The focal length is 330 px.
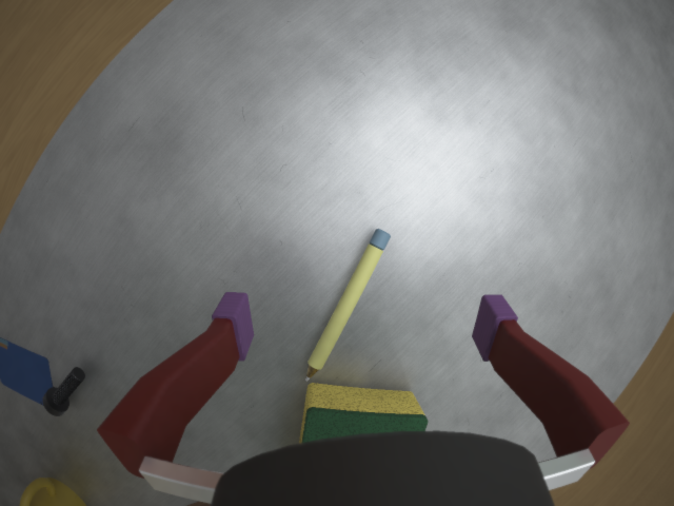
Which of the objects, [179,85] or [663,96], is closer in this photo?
[179,85]

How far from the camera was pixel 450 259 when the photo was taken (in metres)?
0.202

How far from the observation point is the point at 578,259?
21.0 centimetres

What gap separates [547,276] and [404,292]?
4.37 inches

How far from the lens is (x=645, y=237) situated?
0.214 metres

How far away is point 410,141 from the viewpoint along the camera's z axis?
0.632ft

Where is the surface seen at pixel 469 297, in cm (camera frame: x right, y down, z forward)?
(8.7, 2.9, 20.6)

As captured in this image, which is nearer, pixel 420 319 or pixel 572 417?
pixel 572 417

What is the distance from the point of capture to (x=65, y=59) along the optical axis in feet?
2.517

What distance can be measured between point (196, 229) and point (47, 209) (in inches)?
5.12

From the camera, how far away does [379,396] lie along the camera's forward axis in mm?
196

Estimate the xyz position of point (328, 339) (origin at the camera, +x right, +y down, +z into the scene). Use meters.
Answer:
(-0.005, 0.051, 0.192)

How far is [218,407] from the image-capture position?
0.667 ft

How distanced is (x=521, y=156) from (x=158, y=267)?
0.252m

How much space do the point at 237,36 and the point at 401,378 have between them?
25.1 cm

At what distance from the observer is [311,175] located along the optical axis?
0.627 ft
